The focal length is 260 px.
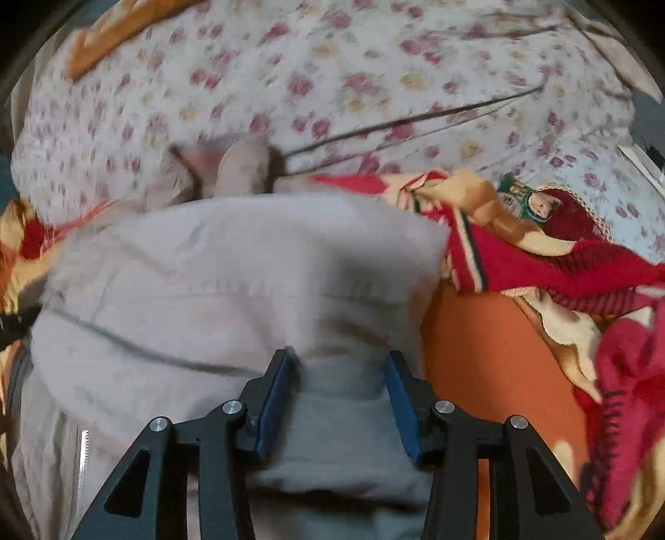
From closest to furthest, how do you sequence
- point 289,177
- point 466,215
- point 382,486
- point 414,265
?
point 382,486 < point 414,265 < point 466,215 < point 289,177

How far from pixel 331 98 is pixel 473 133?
0.160 metres

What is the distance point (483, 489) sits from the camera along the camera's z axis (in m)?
0.082

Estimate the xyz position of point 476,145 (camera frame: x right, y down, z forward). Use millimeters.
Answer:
(159, -168, 221)

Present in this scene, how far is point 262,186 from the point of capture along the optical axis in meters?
0.209

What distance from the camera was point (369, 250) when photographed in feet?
0.438

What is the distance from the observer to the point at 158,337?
11.2cm

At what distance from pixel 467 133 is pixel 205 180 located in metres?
0.297

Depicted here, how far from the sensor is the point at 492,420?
4.13 inches

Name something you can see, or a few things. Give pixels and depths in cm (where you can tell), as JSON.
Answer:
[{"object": "orange blanket", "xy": [491, 362], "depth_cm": 12.6}, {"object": "rumpled red cloth", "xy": [561, 266]}]

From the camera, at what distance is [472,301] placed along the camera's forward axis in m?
0.152

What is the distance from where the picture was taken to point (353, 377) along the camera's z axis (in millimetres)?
103

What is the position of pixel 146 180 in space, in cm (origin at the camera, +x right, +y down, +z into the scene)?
(-26.2, -15.7, 25.9)

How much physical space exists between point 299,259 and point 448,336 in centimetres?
9.5

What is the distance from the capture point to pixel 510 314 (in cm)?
14.5

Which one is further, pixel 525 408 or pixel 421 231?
pixel 421 231

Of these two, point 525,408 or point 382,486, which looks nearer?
point 382,486

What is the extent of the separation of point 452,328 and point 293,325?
93 mm
